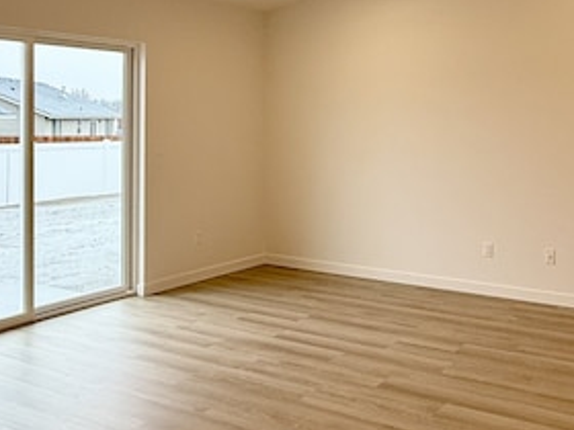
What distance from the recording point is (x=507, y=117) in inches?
199

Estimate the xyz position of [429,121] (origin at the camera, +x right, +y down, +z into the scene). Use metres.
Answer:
(1.26, -0.82, 5.54)

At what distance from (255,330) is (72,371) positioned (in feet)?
3.86

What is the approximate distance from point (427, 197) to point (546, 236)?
3.62ft

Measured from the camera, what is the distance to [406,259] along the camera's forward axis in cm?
588

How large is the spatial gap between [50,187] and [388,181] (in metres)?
2.77

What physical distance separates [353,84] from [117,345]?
299 centimetres

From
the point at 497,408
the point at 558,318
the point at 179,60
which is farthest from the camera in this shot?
the point at 179,60

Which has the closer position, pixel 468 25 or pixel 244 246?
pixel 468 25

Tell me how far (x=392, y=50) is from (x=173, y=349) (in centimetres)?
310

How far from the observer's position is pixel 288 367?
407 cm

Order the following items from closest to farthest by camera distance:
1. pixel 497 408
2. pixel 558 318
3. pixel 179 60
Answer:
1. pixel 497 408
2. pixel 558 318
3. pixel 179 60

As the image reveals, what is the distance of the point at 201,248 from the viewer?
6.37 meters

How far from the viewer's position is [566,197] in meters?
4.82

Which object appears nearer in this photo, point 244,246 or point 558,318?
point 558,318

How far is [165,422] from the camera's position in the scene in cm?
343

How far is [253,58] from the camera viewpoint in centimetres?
658

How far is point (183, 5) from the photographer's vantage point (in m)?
5.86

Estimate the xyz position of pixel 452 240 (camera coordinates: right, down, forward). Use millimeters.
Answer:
(1441, 217, 5543)

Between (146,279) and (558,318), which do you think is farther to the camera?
(146,279)

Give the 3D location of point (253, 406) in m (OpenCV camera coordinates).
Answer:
(-0.14, 0.95, 3.55)

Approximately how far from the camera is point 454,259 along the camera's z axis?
5.56 meters

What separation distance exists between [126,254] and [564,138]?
3809 mm
